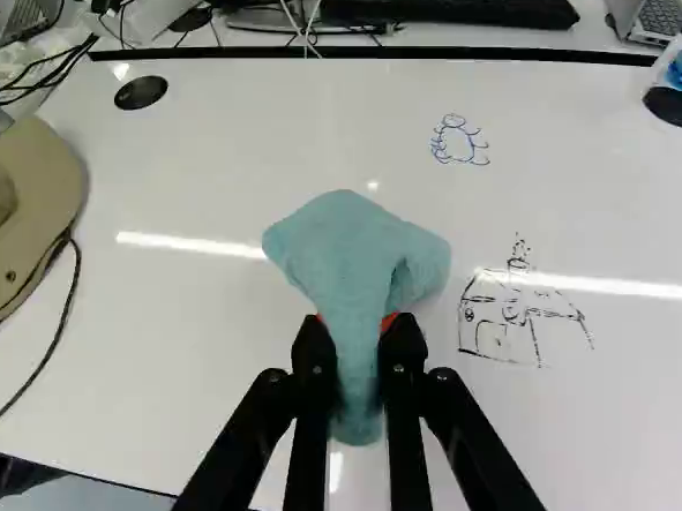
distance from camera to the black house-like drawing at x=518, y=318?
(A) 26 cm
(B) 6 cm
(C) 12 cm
(A) 26 cm
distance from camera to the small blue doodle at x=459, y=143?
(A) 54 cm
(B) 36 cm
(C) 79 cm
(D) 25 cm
(B) 36 cm
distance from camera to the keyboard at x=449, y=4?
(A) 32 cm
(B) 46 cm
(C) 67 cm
(B) 46 cm
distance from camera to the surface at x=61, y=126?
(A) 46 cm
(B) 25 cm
(A) 46 cm
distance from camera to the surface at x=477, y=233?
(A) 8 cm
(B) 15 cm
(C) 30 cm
(C) 30 cm
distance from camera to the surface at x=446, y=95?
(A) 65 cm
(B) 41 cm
(B) 41 cm
